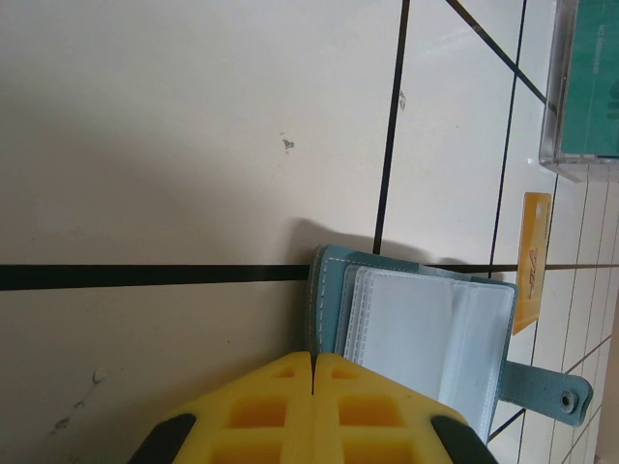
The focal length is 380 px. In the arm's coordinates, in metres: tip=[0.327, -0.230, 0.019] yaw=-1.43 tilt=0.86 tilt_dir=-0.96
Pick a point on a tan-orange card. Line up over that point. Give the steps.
Tan-orange card: pixel (536, 215)
Spot straight below the gripper: (286, 361)
Offset right in the image ≈ 0.202 m
Offset up in the image ≈ 0.030 m
Image right, in the arm's axes = (cos(yaw), sin(yaw)) = (cos(-1.43), sin(-1.43)) = (0.140, -0.990)
Image up, in the arm's axes = (-sin(yaw), cos(yaw)) = (0.990, 0.140)
Move = offset right × image right + offset up × image up = 0.202 × (0.140, -0.990) + 0.030 × (0.990, 0.140) = (0.058, -0.196) m
Goal = tip + move = (0.327, -0.230) + (0.058, -0.196) = (0.385, -0.426) m
Distance to move = √(0.058² + (-0.196)²) = 0.204 m
Lined up before the move (within 0.02 m)? 0.204 ≥ 0.02, so no
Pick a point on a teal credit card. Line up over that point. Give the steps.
Teal credit card: pixel (592, 101)
Spot straight below the gripper: (286, 361)
Offset right in the image ≈ 0.225 m
Offset up in the image ≈ 0.099 m
Image right, in the arm's axes = (cos(yaw), sin(yaw)) = (cos(-1.43), sin(-1.43)) = (0.140, -0.990)
Image up, in the arm's axes = (-sin(yaw), cos(yaw)) = (0.990, 0.140)
Move = offset right × image right + offset up × image up = 0.225 × (0.140, -0.990) + 0.099 × (0.990, 0.140) = (0.130, -0.209) m
Goal = tip + move = (0.327, -0.230) + (0.130, -0.209) = (0.457, -0.439) m
Distance to move = √(0.130² + (-0.209)²) = 0.246 m
Lined up before the move (within 0.02 m)? 0.246 ≥ 0.02, so no
